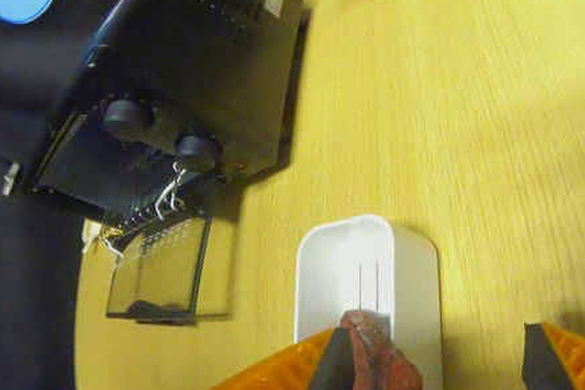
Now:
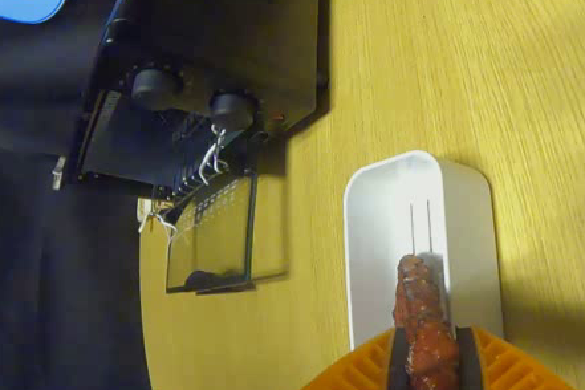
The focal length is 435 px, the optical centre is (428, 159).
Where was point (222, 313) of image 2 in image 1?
[159, 344]
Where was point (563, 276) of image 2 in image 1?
[497, 341]
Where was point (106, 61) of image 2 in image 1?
[84, 85]
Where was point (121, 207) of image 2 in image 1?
[67, 225]
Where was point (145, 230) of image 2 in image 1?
[89, 252]
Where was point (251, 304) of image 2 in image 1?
[191, 339]
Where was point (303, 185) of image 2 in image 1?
[255, 233]
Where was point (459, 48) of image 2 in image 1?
[420, 119]
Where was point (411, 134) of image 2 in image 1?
[366, 198]
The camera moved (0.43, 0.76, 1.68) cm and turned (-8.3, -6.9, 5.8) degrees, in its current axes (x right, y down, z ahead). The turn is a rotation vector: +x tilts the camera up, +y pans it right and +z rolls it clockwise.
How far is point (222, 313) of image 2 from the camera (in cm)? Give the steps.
Match in image 1: (159, 344)
Lens distortion: too large to triangulate
Depth by eye: about 43.2 cm
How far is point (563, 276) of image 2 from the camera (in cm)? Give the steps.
Match in image 1: (497, 341)
Lens distortion: too large to triangulate
Depth by eye: about 20.4 cm
